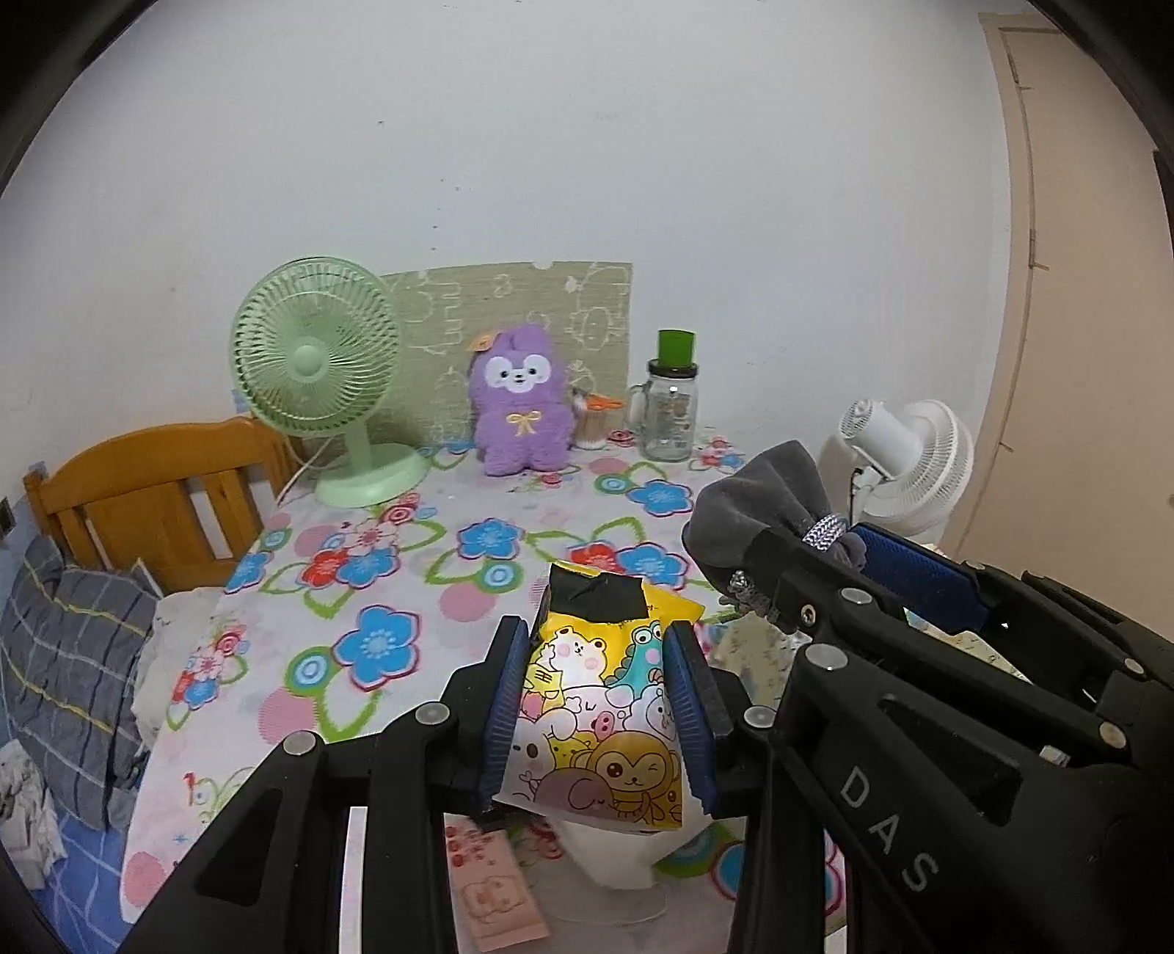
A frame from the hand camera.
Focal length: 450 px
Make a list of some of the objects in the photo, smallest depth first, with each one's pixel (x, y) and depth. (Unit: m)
1. green electric fan: [315, 343], 0.389 m
2. purple plush toy: [517, 387], 0.594 m
3. glass jar: [661, 412], 0.623 m
4. white electric fan: [916, 461], 0.685 m

